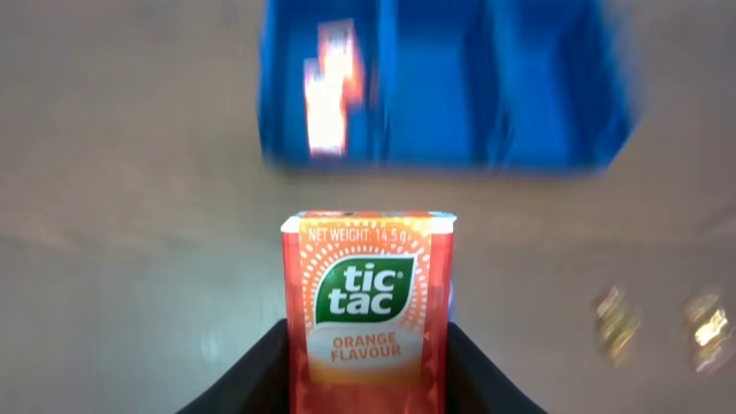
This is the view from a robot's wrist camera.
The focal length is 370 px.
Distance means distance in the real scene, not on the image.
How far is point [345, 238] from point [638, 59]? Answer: 48.2 cm
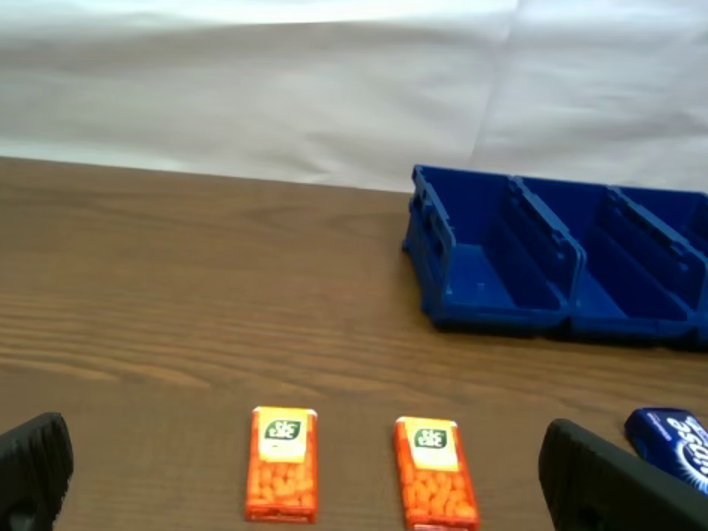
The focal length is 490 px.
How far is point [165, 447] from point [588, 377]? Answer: 30.1 cm
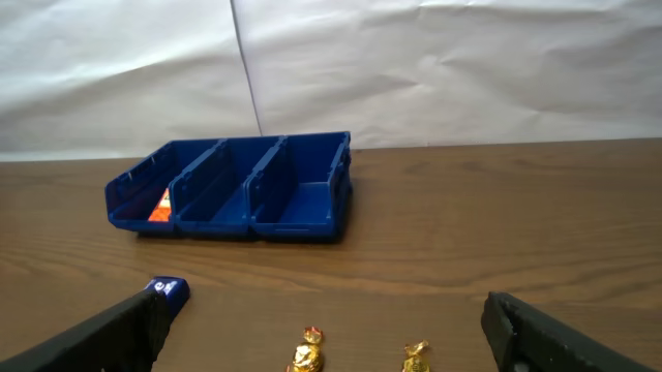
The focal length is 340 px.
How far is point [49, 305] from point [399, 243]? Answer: 38.9 cm
